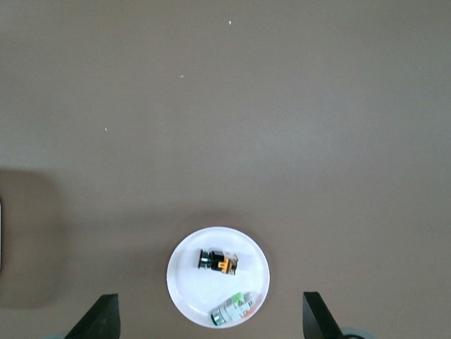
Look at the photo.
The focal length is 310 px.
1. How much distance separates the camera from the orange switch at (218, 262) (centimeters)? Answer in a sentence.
The orange switch at (218, 262) lies at roughly 53.7cm from the camera.
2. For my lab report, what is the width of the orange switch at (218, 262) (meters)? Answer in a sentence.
To grasp the orange switch at (218, 262), the gripper must open about 0.033m.
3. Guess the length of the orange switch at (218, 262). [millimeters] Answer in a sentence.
The longest side of the orange switch at (218, 262) is approximately 66mm.
